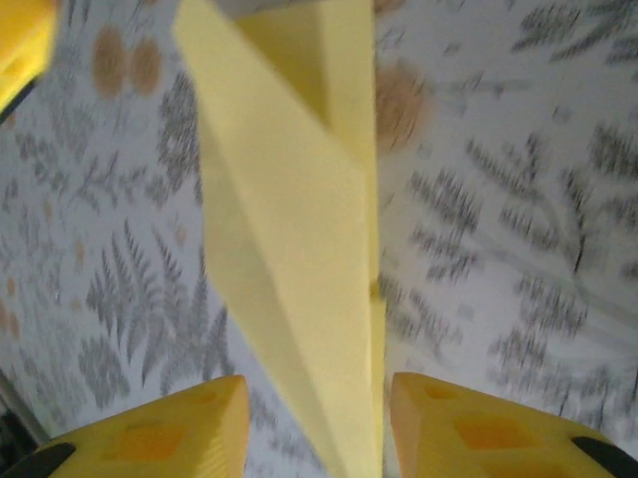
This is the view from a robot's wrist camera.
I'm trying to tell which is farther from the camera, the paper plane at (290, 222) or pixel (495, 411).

the paper plane at (290, 222)

